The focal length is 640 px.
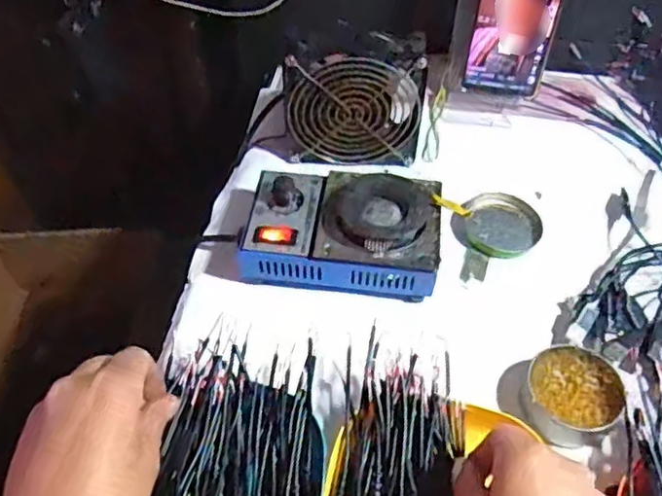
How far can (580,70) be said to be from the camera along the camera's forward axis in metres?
0.679

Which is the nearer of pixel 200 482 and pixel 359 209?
pixel 200 482

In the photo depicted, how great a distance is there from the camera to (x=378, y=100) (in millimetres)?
543

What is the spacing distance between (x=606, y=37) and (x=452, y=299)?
356 mm

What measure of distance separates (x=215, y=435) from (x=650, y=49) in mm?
568

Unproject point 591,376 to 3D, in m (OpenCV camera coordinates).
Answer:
(0.179, 0.089, 0.437)

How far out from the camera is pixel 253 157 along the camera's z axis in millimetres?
600

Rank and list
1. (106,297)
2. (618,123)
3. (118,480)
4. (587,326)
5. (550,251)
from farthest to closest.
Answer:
(106,297)
(618,123)
(550,251)
(587,326)
(118,480)

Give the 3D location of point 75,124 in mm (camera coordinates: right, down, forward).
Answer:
(-318, -154, 796)

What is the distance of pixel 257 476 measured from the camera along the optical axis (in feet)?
1.268

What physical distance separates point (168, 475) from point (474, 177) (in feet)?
1.227

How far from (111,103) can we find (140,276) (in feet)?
0.794

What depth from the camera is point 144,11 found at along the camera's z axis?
0.742 meters

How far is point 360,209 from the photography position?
1.620 feet

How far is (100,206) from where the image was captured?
2.812ft

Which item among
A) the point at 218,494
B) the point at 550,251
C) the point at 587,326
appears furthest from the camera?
the point at 550,251

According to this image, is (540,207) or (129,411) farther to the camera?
(540,207)

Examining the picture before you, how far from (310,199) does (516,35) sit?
0.857 feet

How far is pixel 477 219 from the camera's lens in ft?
1.792

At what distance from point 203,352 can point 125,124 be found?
19.57 inches

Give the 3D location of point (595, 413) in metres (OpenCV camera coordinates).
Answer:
(0.177, 0.111, 0.425)

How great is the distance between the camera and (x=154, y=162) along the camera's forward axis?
2.824 feet

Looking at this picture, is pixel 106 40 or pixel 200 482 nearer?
pixel 200 482
